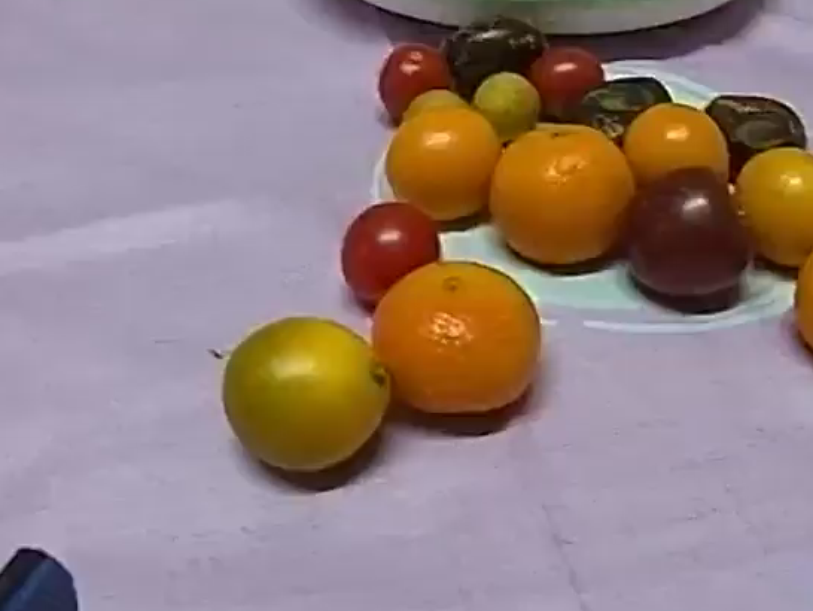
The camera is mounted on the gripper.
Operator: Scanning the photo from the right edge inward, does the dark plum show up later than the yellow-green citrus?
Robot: No
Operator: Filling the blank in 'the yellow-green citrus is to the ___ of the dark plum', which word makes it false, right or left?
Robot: Right
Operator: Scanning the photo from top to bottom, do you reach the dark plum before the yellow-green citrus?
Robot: Yes
